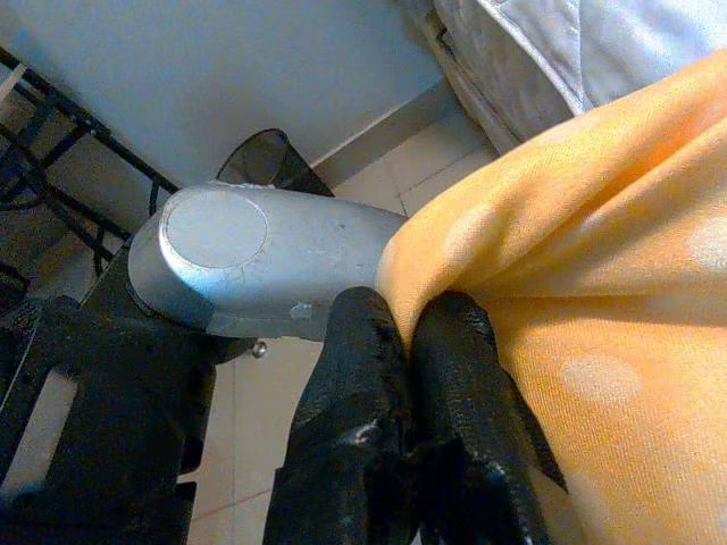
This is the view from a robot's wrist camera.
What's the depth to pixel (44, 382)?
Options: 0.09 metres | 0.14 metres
0.14 metres
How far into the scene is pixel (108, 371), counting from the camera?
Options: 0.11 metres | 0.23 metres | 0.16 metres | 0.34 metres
0.16 metres
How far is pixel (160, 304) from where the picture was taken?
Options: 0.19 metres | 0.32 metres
0.19 metres
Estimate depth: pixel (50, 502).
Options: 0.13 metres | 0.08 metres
0.13 metres
